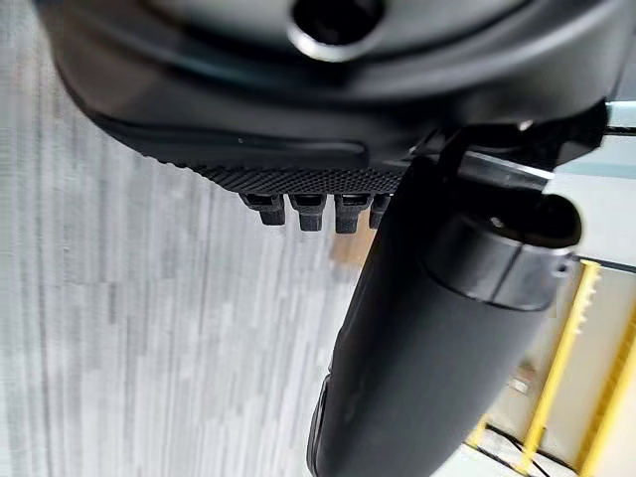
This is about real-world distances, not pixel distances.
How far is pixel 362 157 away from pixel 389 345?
0.127ft

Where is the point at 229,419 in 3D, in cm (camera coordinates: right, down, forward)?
(-32.1, 50.7, 92.2)

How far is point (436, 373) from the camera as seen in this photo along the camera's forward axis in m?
0.061

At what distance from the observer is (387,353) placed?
0.062 metres

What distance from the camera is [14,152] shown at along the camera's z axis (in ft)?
1.389

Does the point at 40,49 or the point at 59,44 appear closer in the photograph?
the point at 59,44

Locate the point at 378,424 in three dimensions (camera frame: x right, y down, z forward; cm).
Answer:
(1.0, 3.9, 6.8)

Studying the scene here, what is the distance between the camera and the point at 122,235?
0.564 metres

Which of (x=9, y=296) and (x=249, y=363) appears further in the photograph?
(x=249, y=363)

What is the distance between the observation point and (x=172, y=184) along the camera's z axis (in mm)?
612

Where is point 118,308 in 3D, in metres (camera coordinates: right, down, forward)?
(-0.424, 0.108, 0.591)

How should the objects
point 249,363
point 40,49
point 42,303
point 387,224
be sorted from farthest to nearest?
point 249,363, point 42,303, point 40,49, point 387,224

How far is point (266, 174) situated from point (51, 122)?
0.566 m

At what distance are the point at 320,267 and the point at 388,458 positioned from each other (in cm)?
103.5

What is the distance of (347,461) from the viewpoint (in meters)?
0.077

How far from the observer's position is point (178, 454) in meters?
0.800

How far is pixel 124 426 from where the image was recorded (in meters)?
0.662

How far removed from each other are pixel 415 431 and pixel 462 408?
0.039 ft

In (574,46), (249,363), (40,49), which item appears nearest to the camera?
(574,46)

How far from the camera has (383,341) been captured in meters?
0.062

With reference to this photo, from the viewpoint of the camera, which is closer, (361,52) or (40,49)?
(361,52)

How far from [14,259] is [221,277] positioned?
14.86 inches

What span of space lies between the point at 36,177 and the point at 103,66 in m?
0.585
